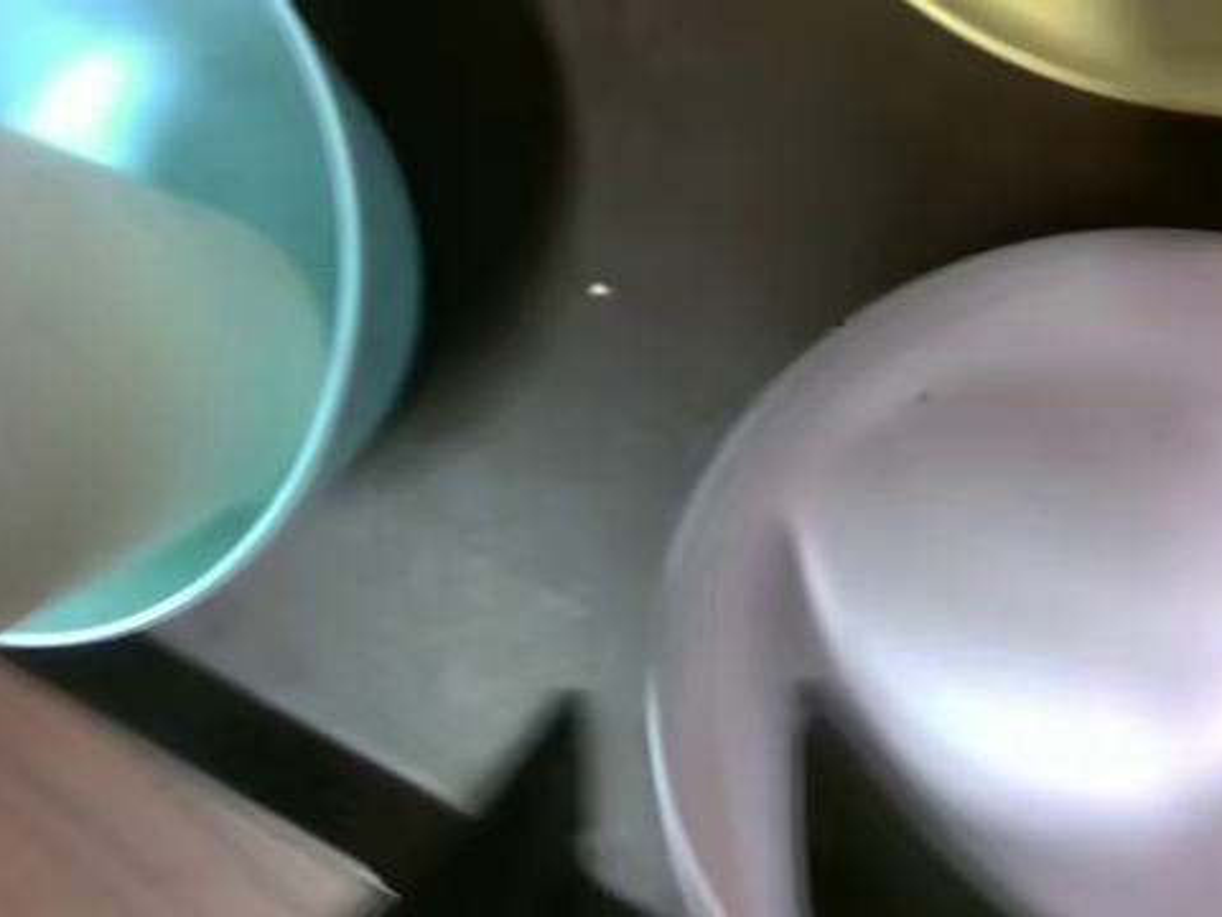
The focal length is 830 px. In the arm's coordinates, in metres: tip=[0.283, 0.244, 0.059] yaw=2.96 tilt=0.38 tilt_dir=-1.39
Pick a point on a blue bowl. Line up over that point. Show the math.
Blue bowl: pixel (187, 90)
Where the gripper would land: (722, 614)
Error right in the image: about -0.103 m
Error up in the image: about 0.099 m
Image right, in the arm's axes = (cos(yaw), sin(yaw)) = (cos(2.96), sin(2.96)) = (-0.984, 0.181)
Image up, in the arm's axes = (-sin(yaw), cos(yaw)) = (-0.181, -0.984)
Move = error right * image right + error up * image up = -0.103 * (-0.984, 0.181) + 0.099 * (-0.181, -0.984) = (0.083, -0.116) m
New position = tip + move = (0.283, 0.244) + (0.083, -0.116) = (0.366, 0.128) m
Distance to move = sqrt(0.083^2 + (-0.116)^2) = 0.143 m
Already lined up (within 0.02 m)? 0.143 >= 0.02, so no
